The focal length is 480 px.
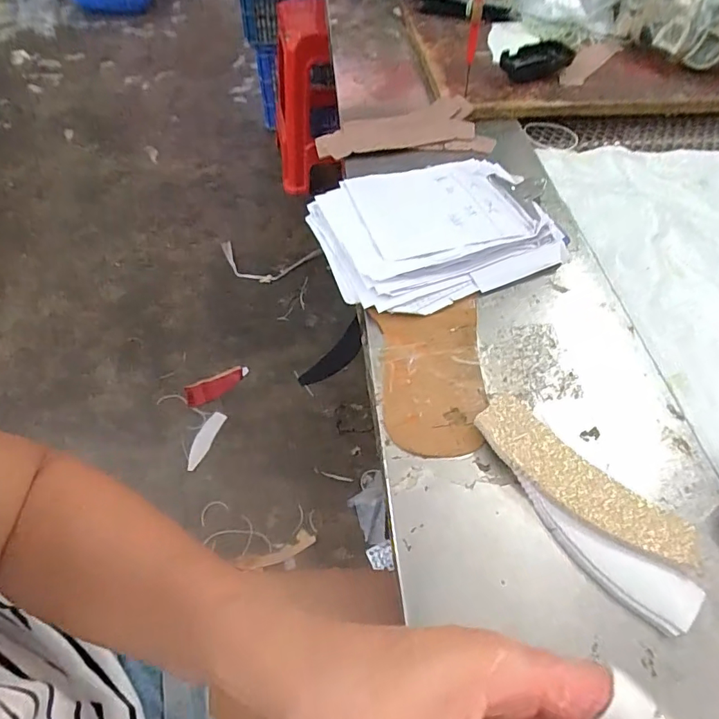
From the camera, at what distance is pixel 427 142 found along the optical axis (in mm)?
595

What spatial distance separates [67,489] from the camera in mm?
260

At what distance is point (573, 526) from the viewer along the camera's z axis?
1.008 ft

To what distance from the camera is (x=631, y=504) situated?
1.029 ft

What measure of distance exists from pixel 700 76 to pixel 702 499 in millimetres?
648

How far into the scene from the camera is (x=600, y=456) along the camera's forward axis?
347mm

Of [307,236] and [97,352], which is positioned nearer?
[97,352]

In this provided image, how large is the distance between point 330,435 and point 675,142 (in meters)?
0.855

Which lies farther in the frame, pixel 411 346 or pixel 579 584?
pixel 411 346

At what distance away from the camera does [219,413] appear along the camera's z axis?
1.205 meters

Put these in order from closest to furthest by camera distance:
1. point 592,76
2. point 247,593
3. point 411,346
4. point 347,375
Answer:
point 247,593 → point 411,346 → point 592,76 → point 347,375

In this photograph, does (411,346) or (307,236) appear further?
(307,236)

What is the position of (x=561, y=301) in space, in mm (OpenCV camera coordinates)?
(182, -52, 438)

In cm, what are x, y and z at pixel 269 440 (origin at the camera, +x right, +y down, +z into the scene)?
(-21.7, 19.5, 116.2)

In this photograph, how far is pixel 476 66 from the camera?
25.97 inches

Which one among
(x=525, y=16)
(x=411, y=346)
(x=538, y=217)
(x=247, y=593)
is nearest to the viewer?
(x=247, y=593)

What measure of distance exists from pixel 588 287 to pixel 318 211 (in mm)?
266

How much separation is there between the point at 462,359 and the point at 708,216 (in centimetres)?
37.2

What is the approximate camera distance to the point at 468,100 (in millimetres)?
625

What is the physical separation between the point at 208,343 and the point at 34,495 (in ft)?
3.600

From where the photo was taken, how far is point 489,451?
13.68 inches

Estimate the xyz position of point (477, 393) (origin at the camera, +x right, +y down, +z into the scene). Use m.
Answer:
(0.092, 0.027, 0.376)

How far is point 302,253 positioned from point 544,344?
121.4cm
